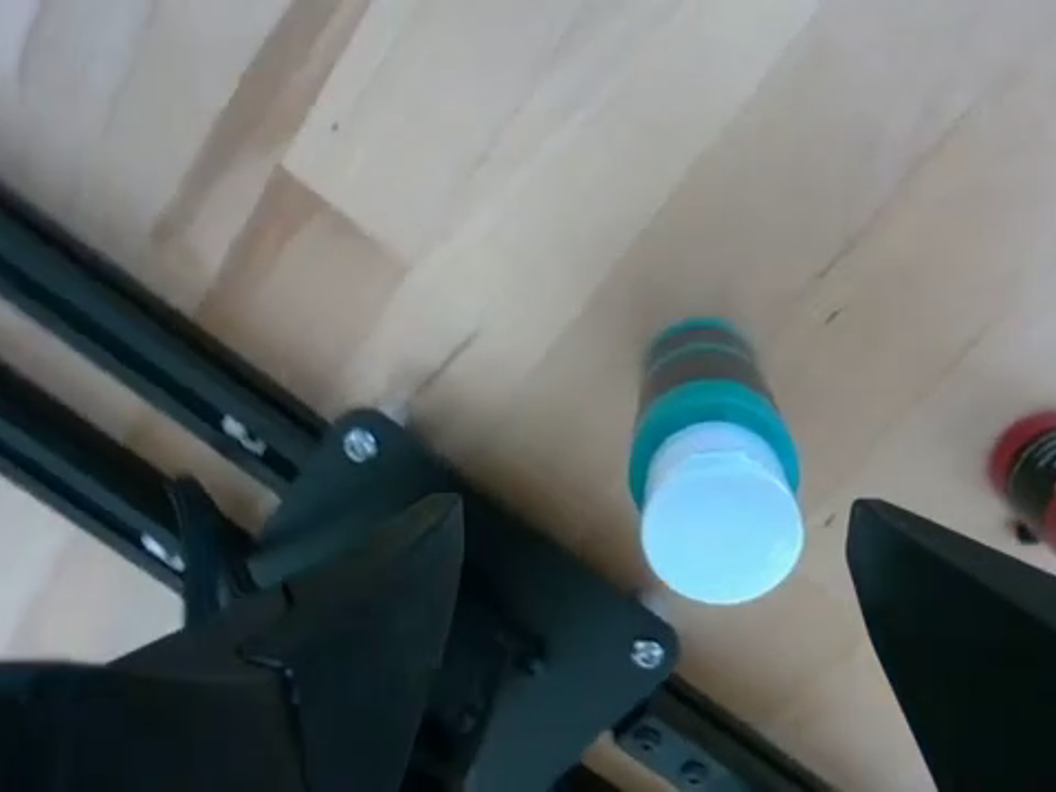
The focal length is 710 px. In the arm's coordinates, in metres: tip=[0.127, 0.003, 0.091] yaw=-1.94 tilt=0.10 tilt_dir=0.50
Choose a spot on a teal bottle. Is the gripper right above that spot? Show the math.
Teal bottle: at (711, 460)
Where the gripper would land: (652, 501)
Gap right in the image ≈ 0.010 m
Gap up in the image ≈ 0.006 m
Image right, in the arm's axes = (cos(yaw), sin(yaw)) = (cos(-1.94), sin(-1.94)) = (-0.361, -0.933)
Image up, in the arm's axes = (-sin(yaw), cos(yaw)) = (0.933, -0.361)
Move = gap right × image right + gap up × image up = 0.010 × (-0.361, -0.933) + 0.006 × (0.933, -0.361) = (0.002, -0.011) m
Target = tip + move = (0.127, 0.003) + (0.002, -0.011) = (0.129, -0.008) m
Distance to move = √(0.002² + (-0.011)²) = 0.011 m
Lined up (within 0.02 m)? 0.011 < 0.02, so yes
